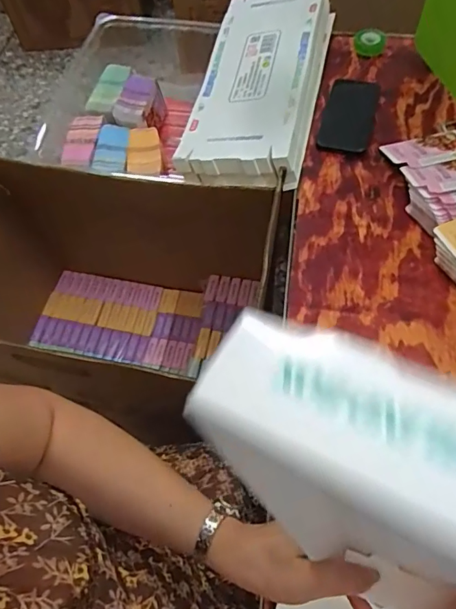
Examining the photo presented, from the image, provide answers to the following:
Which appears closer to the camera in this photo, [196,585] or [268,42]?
[196,585]

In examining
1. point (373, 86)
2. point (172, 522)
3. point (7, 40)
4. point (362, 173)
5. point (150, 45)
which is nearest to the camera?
point (172, 522)

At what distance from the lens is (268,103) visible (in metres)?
0.711

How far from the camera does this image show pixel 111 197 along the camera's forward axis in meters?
0.737

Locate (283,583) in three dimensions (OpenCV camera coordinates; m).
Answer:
(0.041, 0.207, 0.335)

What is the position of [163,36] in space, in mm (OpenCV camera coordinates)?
(-225, -935, 1575)

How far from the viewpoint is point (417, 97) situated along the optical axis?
0.755 meters

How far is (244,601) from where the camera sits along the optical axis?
0.492m

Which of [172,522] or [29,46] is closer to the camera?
[172,522]

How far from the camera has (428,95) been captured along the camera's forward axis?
75.5 cm

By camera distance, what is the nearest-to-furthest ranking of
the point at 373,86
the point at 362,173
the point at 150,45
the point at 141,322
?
the point at 362,173, the point at 373,86, the point at 141,322, the point at 150,45

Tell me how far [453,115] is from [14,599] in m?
0.834

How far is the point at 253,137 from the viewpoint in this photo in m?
0.685

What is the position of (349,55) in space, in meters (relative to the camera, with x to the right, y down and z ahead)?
(0.215, -0.441, 0.798)

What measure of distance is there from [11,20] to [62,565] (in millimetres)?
2603

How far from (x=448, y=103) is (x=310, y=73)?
23.4 centimetres

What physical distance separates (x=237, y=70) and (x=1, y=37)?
183.3cm

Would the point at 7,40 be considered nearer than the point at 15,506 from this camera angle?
No

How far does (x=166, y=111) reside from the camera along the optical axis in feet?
3.207

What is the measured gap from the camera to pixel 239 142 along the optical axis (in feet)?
2.262

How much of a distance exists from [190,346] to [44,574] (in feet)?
2.640

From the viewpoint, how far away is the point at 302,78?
0.730 metres

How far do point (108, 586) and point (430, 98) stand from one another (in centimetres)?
81.7
